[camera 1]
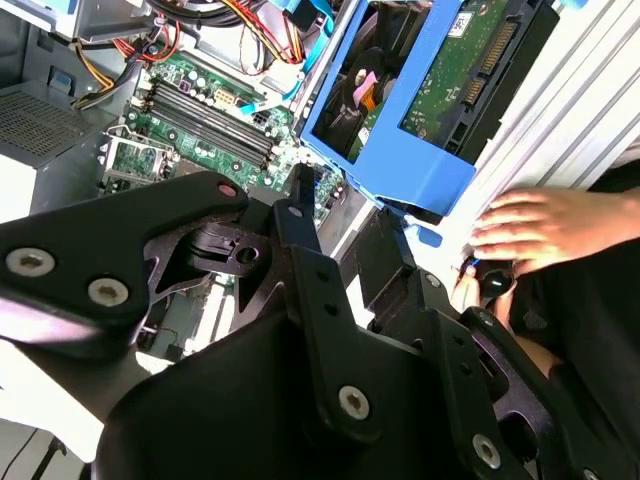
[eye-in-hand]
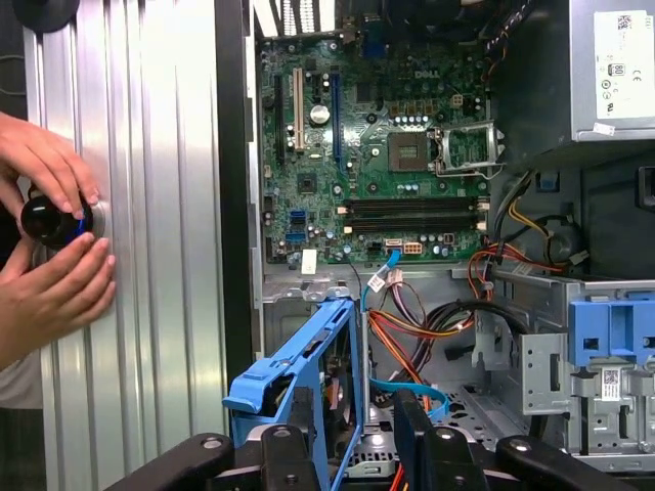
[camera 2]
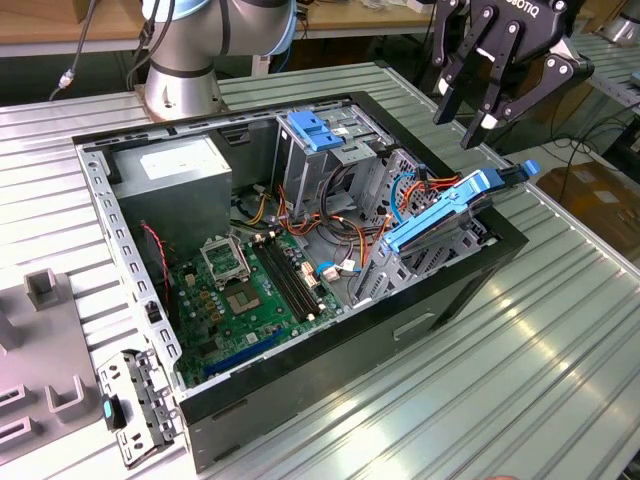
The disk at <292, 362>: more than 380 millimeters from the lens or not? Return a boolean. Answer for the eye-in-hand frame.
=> False
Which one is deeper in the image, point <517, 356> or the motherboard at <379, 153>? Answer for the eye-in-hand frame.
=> motherboard at <379, 153>
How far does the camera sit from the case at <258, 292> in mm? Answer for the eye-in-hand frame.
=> 296
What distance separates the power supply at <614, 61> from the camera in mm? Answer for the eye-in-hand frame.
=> 296
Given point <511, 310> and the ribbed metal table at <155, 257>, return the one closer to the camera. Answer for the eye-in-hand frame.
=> point <511, 310>
